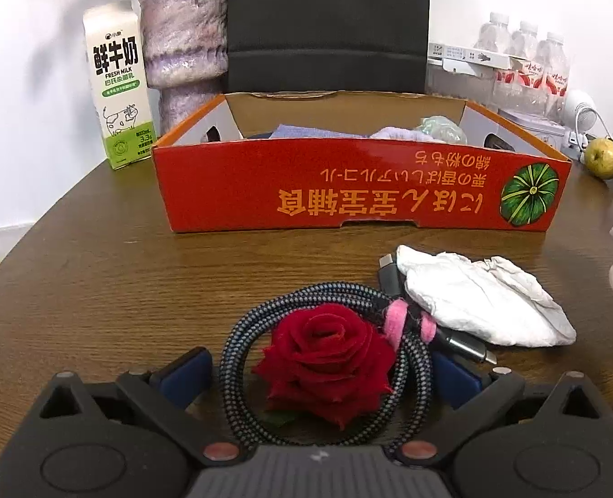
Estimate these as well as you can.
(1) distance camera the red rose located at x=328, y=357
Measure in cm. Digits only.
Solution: 11.4
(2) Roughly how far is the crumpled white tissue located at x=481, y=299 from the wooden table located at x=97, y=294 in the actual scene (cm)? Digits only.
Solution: 23.4
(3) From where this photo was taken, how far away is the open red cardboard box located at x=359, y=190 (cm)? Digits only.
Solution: 23.0
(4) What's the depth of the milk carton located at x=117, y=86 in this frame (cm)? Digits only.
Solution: 34.6
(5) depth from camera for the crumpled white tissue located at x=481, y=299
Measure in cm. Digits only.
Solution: 14.8
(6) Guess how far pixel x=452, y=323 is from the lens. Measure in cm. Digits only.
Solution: 13.5
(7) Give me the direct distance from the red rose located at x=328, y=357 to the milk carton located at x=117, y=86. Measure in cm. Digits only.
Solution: 42.1
